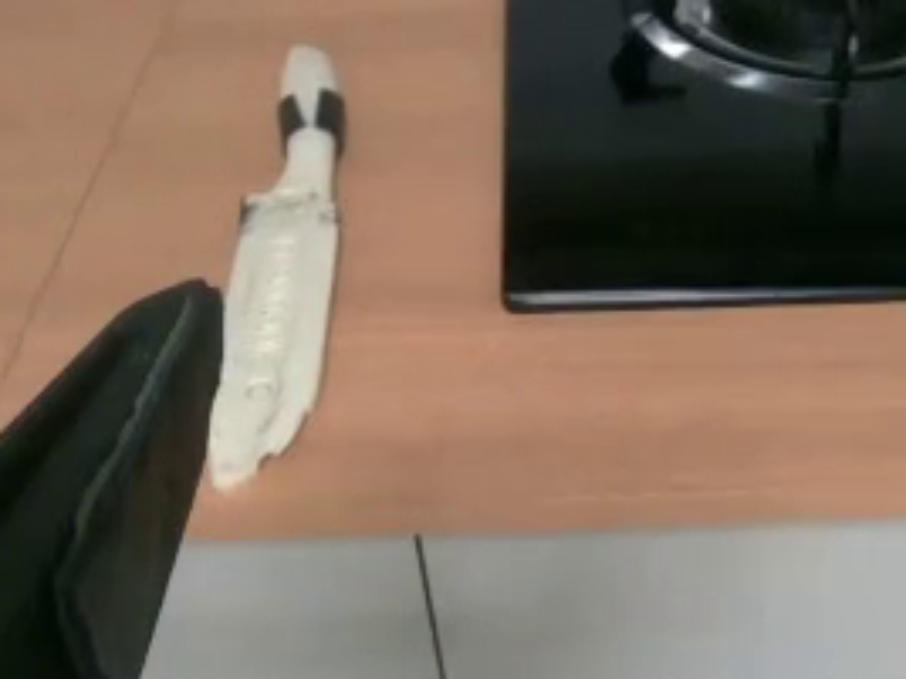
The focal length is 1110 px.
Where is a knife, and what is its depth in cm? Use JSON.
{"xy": [285, 309], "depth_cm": 40.5}
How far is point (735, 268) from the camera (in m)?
0.431
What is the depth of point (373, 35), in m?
0.548
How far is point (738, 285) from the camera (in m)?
0.425
